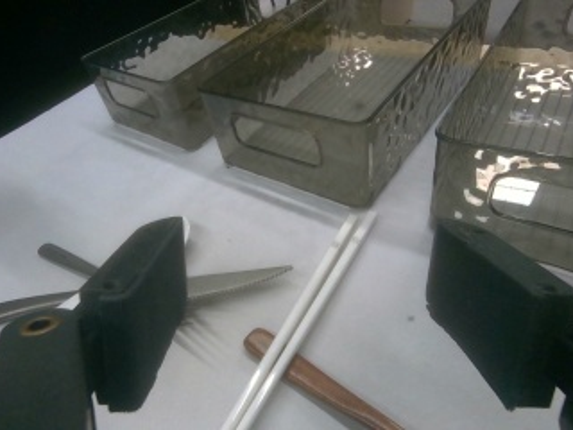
- Is the spot at x=321, y=400 or the white chopsticks at x=299, y=314 the nearer one? Use a full sentence.
- The spot at x=321, y=400 and the white chopsticks at x=299, y=314 differ in depth, and the closer of them is the spot at x=321, y=400.
- How far is the brown handle at x=314, y=377 from me, looking through this camera, in inches? Use a full sentence.
- The camera's distance to the brown handle at x=314, y=377 comes out to 8.1 in.
- Say how far the brown handle at x=314, y=377 is from the white chopsticks at x=299, y=314. Report lengths in inches. Use a full sentence.
- The vector from the brown handle at x=314, y=377 to the white chopsticks at x=299, y=314 has a length of 1.7 in.
- What is the depth value of the spot at x=509, y=375, in inches? Use a full sentence.
- The camera's distance to the spot at x=509, y=375 comes out to 2.9 in.
